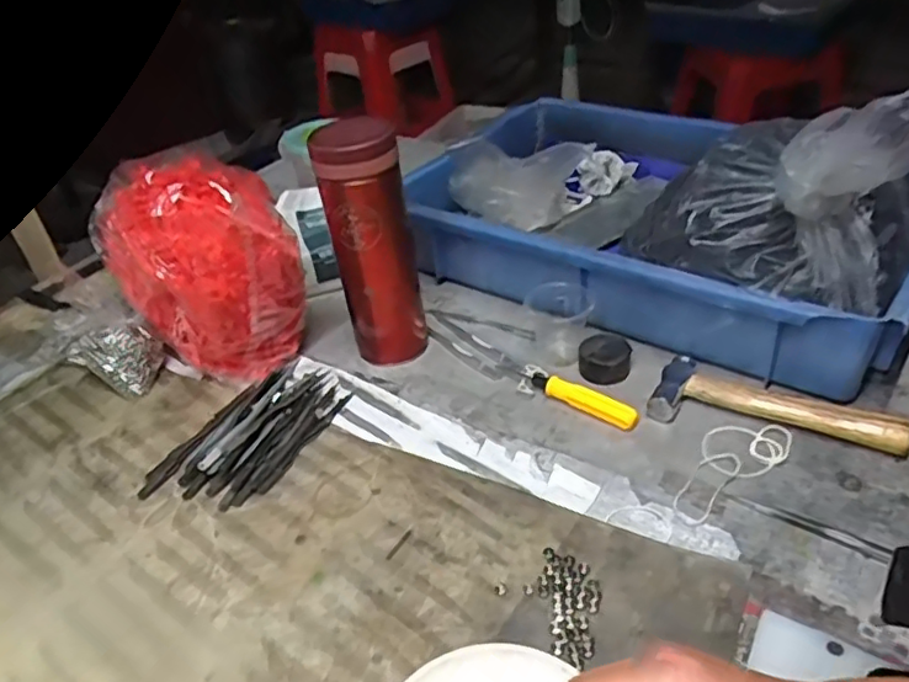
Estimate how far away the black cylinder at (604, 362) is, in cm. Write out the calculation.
Opposite edges: (577, 359), (631, 359)
Physical span ~ 4.0 cm
Apparent span = 631 - 577 = 54 px
Focal length ~ 700 px
Depth = focal length * physical span / apparent span = 700 * 4.0 / 54 = 51.9 cm
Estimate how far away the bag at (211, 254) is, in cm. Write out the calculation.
Opposite edges: (196, 153), (198, 370)
Physical span ~ 17.2 cm
Apparent span = sqrt((198 - 196)**2 + (370 - 153)**2) = 217 px
Depth = focal length * physical span / apparent span = 700 * 17.2 / 217 = 55.5 cm
